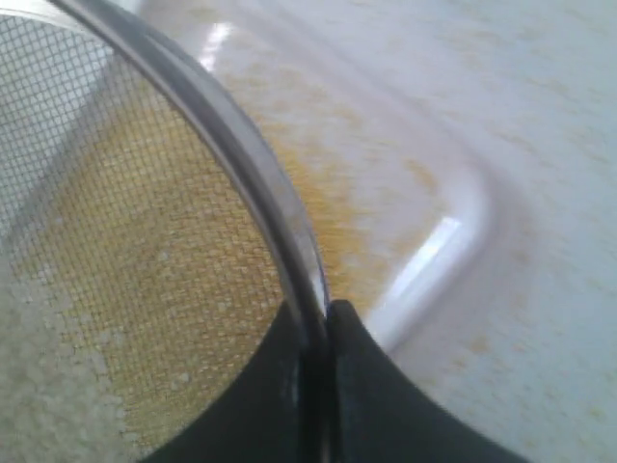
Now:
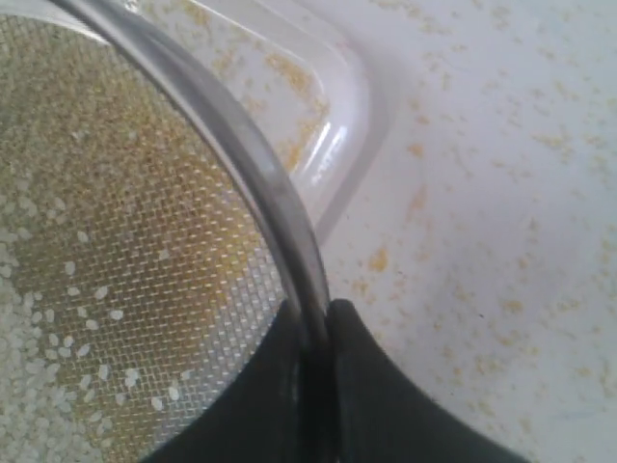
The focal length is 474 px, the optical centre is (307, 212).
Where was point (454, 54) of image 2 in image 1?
[558, 183]
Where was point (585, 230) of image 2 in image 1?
out of view
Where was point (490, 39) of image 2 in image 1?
[589, 176]
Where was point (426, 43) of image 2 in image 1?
[536, 172]
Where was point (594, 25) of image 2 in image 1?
out of view
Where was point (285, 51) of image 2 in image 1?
[421, 159]
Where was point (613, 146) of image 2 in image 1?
out of view
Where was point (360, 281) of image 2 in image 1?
[450, 353]
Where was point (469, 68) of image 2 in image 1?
[569, 196]
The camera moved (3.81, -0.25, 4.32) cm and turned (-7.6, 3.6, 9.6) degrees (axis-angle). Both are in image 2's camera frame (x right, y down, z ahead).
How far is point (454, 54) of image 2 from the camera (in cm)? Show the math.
Same point in image 1: (558, 183)
Lens distortion: small
Without the rotation = (558, 183) rotated by (7.6, -3.6, -9.6) degrees = (513, 82)
Shift in x = 513 - 454 = 59 px
Pixels from centre = 513 - 307 = 206 px
Depth = (focal length * move right - pixels from centre * move ahead) / shift = (474 * 3.81 - 206 * 4.32) / 59 = (1805.94 - 889.92) / 59 = 916.02 / 59 = 15.5 cm
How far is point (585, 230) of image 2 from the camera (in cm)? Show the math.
Same point in image 1: out of view, so can't triangulate
Depth ≈ 16.8 cm
